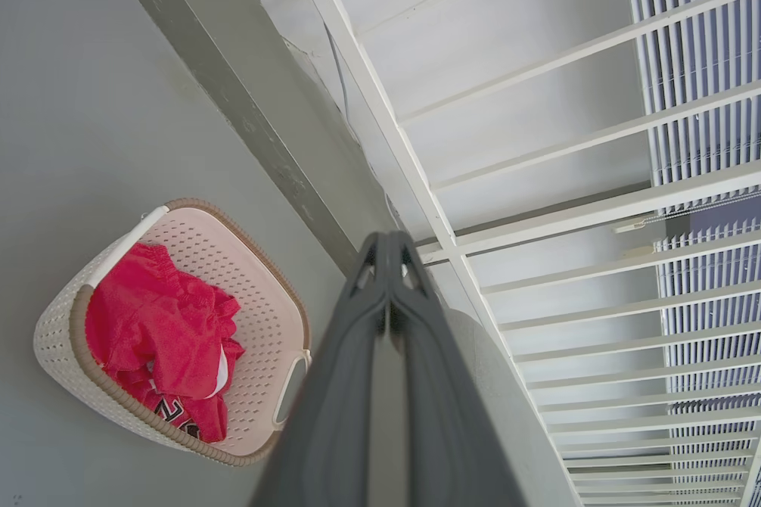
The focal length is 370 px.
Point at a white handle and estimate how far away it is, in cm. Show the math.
Position in the image: (130, 239)
Opposite edges: (88, 284), (163, 205)
Span in the image = √((163 - 88)² + (284 - 205)²) = 109 px
Real span ≈ 10.0 cm
Depth = focal length · real span / span in the image = 370 · 10.0 / 109 = 33.9 cm
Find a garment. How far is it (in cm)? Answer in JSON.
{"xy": [160, 328], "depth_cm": 38.0}
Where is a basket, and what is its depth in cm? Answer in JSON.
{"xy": [214, 252], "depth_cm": 48.8}
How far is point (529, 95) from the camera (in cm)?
93.7
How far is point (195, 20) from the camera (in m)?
0.589
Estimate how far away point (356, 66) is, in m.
0.724
